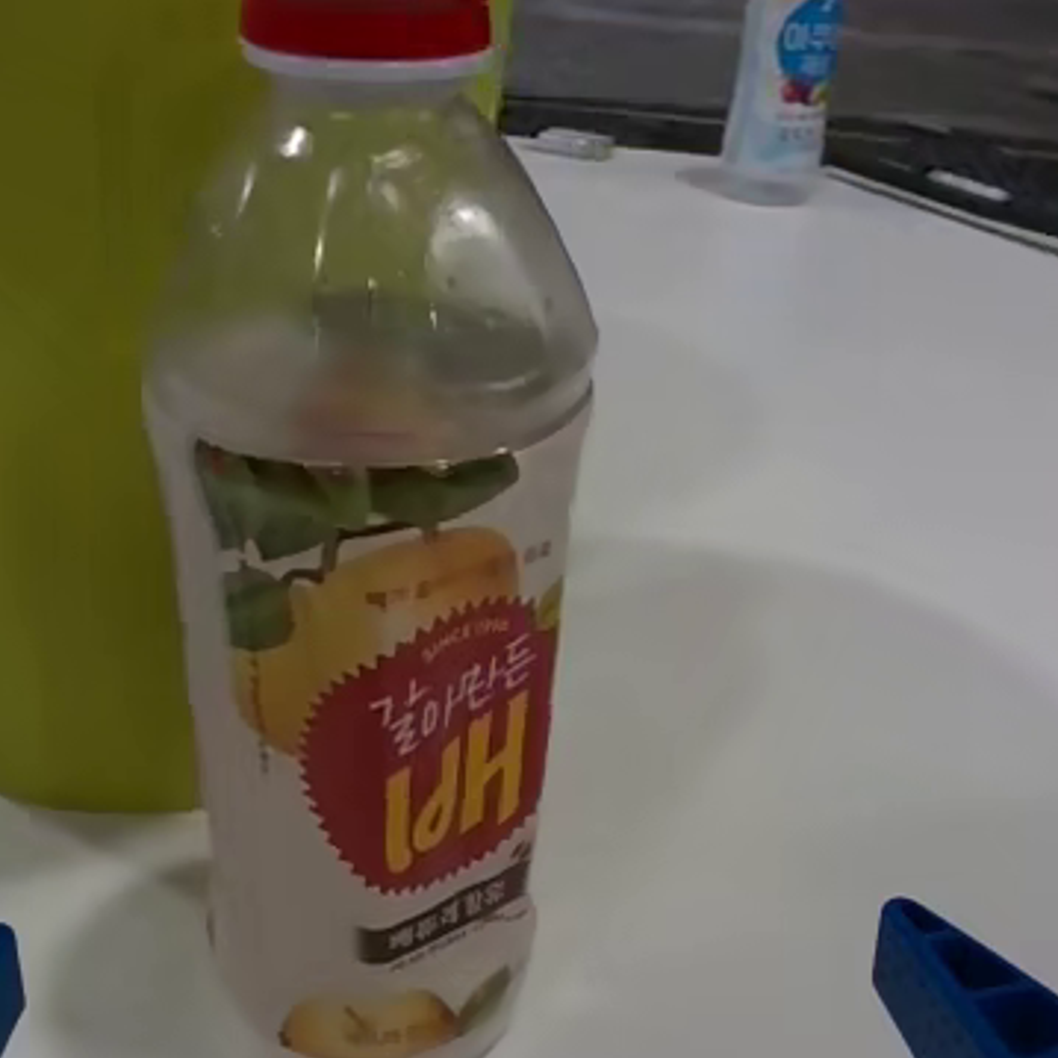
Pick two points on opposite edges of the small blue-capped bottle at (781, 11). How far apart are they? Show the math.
Actual size ≈ 5.6 cm
Edge pixels: (748, 4), (840, 25)
Size in the image = √((840 − 748)² + (25 − 4)²) = 94 px
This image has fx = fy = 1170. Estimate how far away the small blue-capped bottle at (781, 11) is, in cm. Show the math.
Distance = focal length × actual size ÷ size in the image = 1170 × 5.6 ÷ 94 = 69.7 cm
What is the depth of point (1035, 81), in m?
3.793
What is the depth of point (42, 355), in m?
0.210
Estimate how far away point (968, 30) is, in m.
4.175
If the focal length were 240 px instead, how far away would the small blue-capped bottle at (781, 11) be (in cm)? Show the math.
Distance = focal length × actual size ÷ size in the image = 240 × 5.6 ÷ 94 = 14.3 cm
